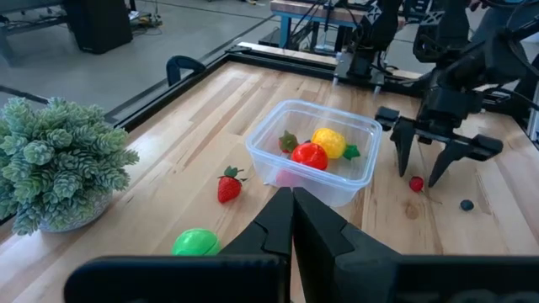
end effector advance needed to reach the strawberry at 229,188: 230mm
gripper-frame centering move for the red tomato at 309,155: 42mm right, 78mm down
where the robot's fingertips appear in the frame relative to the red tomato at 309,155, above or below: Below
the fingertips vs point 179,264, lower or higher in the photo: Higher
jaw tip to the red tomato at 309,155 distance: 281mm
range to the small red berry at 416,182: 407mm
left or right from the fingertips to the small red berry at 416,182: Right
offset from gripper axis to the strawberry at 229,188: 67mm left, 113mm down
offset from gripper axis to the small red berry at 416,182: 206mm right, 123mm down
